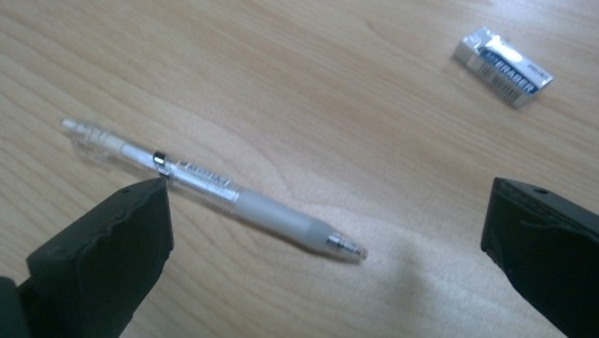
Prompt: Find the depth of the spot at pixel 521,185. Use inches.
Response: Approx. 3 in

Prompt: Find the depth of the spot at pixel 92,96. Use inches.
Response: Approx. 6 in

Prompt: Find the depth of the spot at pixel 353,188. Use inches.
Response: Approx. 5 in

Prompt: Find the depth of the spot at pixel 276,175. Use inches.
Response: Approx. 6 in

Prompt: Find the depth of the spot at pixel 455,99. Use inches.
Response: Approx. 6 in

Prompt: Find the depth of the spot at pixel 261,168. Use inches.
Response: Approx. 6 in

